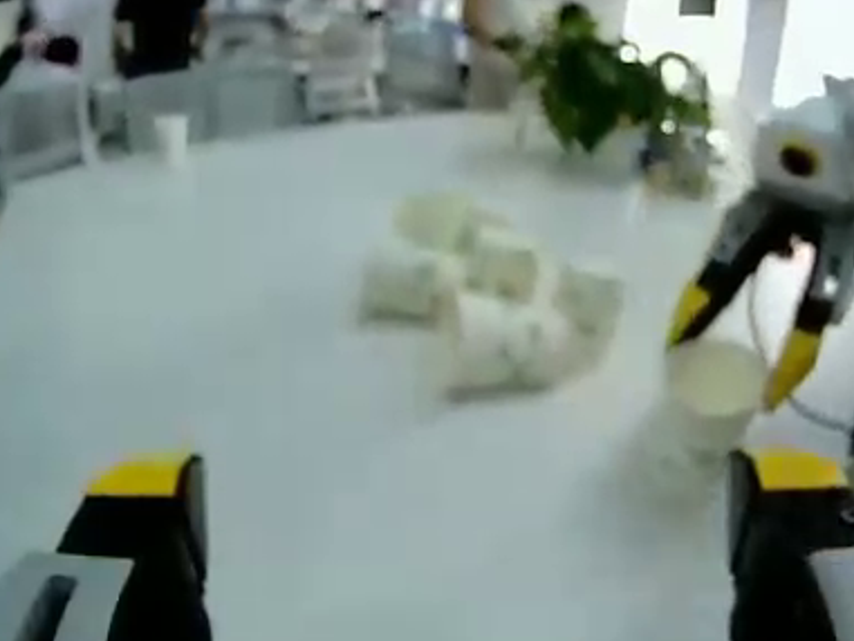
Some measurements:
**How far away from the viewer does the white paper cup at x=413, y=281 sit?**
40.2 centimeters from the camera.

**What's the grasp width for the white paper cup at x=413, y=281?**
About 8.2 centimeters across.

